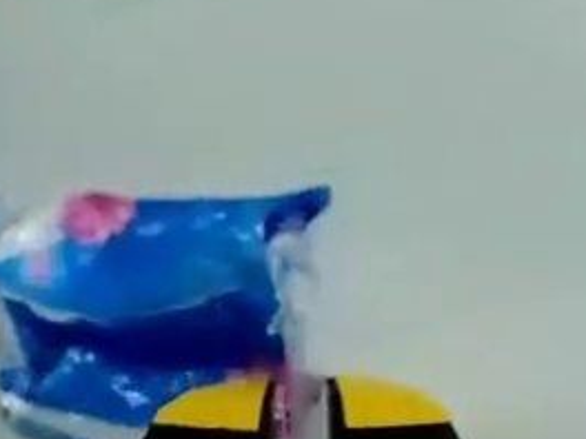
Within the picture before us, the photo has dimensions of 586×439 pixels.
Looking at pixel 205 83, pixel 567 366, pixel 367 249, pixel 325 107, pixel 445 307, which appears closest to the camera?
pixel 567 366

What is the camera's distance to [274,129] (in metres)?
0.206

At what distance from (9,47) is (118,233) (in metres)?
0.379

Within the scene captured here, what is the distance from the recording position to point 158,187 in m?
0.208

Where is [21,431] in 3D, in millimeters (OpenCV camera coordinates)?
(-108, 89, 153)

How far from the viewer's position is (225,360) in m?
0.138

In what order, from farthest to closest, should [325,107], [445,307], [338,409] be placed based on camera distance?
[325,107], [445,307], [338,409]

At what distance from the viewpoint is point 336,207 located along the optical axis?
0.564ft

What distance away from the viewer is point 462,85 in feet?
0.615

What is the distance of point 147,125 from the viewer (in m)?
0.239

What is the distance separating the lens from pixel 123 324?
0.462 feet

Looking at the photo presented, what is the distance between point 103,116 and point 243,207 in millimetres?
136

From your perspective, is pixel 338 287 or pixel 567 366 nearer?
pixel 567 366

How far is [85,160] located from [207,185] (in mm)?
89

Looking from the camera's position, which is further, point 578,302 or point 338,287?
point 338,287

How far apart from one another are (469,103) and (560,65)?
5.0cm

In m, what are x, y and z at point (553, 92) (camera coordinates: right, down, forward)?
(0.109, -0.050, 0.169)

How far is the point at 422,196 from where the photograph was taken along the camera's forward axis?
0.534ft

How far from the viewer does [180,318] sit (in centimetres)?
13.6

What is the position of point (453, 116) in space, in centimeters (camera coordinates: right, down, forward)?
(6.5, -4.1, 17.9)

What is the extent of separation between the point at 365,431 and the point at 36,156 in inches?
10.21

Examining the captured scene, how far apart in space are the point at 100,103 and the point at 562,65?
0.258 meters

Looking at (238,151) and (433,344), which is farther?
(238,151)
